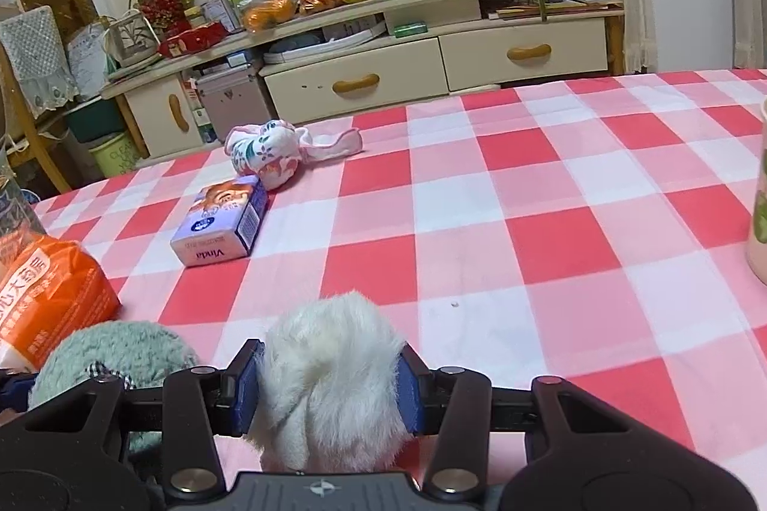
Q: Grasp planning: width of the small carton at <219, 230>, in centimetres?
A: 6.3 cm
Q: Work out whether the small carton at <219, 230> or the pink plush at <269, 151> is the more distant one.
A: the pink plush
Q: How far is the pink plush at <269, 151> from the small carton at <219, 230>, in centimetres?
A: 8.1 cm
